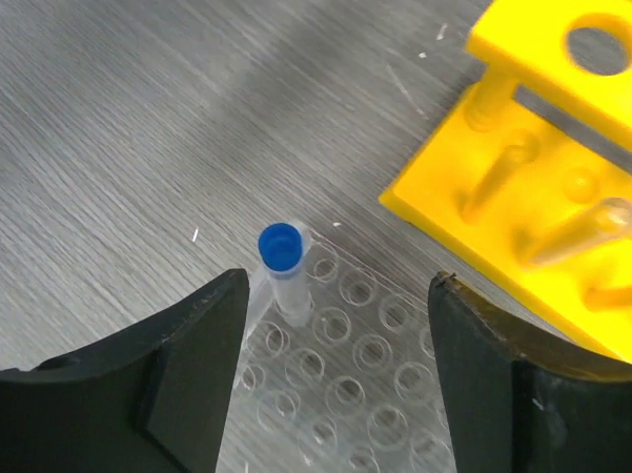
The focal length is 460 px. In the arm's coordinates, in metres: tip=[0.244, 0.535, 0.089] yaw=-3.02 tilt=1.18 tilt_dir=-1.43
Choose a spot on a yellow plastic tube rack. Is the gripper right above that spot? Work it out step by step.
Yellow plastic tube rack: pixel (629, 272)
Where the gripper would land: (345, 306)
Error right in the picture ≈ 0.123 m
Error up in the picture ≈ 0.010 m
Picture right, in the arm's axes = (cos(yaw), sin(yaw)) = (cos(-3.02), sin(-3.02)) = (-0.993, -0.121)
Picture up, in the arm's axes = (-sin(yaw), cos(yaw)) = (0.121, -0.993)
Move = error right × picture right + error up × picture up = 0.123 × (-0.993, -0.121) + 0.010 × (0.121, -0.993) = (-0.121, -0.025) m
New position = tip + move = (0.244, 0.535) + (-0.121, -0.025) = (0.123, 0.510) m
Length of the move = √((-0.121)² + (-0.025)²) = 0.124 m
Lined up (within 0.02 m)? 0.124 ≥ 0.02, so no
